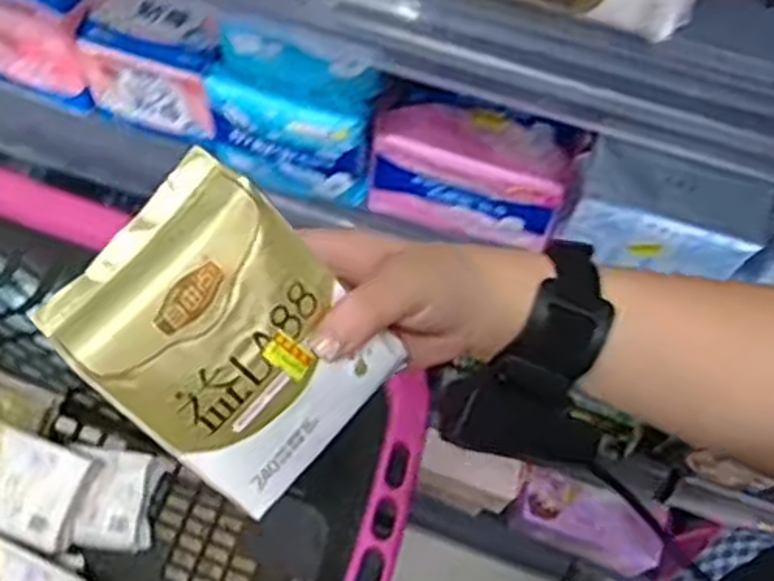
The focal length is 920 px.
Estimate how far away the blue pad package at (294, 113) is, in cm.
57.6
